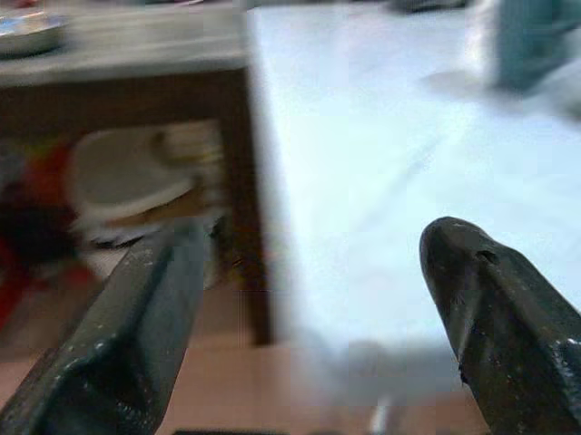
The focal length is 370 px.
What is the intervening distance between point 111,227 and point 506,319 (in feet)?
3.115

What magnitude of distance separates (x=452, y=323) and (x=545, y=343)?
2.7 cm

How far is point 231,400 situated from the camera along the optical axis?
81.9 centimetres

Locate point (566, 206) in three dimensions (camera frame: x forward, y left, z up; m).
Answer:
(0.185, -0.137, 0.005)

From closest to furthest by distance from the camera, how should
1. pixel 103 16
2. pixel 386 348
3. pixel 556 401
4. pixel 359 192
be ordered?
pixel 556 401, pixel 386 348, pixel 359 192, pixel 103 16

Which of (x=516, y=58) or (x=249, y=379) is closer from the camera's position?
(x=516, y=58)

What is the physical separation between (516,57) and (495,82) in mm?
29

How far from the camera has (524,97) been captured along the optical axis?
11.56 inches

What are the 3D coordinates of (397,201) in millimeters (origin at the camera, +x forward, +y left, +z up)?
(192, -53, 7)

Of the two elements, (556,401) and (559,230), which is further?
(559,230)

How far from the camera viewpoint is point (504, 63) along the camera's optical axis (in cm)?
30.0

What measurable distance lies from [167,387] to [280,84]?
0.313 meters

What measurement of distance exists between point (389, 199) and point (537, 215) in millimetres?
71

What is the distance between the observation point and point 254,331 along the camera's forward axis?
88.2 cm

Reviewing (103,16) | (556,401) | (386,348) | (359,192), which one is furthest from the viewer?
(103,16)

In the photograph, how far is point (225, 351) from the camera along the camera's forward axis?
0.904 metres

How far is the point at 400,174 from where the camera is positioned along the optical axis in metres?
0.213

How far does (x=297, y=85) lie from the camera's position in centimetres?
33.9

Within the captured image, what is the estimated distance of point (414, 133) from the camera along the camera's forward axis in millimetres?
253

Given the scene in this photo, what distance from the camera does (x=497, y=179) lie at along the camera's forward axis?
0.205 m

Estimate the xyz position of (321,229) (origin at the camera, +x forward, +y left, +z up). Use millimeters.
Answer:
(182, -13, -7)

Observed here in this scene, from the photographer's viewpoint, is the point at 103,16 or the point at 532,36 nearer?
the point at 532,36

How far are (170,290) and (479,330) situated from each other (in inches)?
2.45
